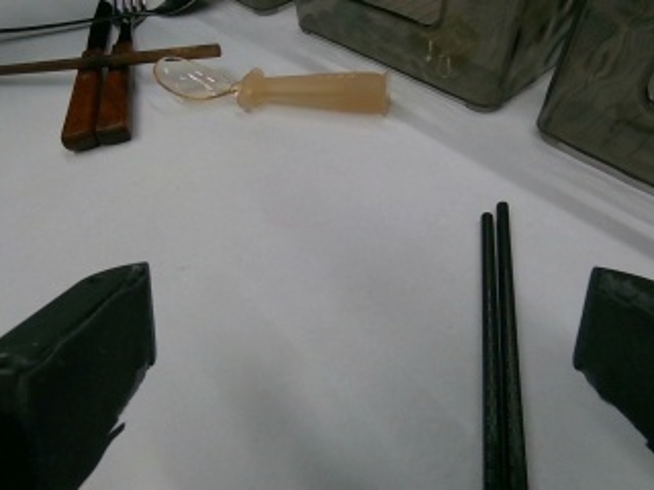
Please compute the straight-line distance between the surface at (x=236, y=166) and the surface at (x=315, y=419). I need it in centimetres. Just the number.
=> 12.3
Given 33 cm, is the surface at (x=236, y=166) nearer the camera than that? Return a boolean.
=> true
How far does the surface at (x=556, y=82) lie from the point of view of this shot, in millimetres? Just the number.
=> 181
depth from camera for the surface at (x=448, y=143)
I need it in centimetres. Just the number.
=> 20.4
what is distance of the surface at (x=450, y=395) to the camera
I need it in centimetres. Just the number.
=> 13.1
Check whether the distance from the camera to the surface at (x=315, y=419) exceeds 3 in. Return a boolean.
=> true
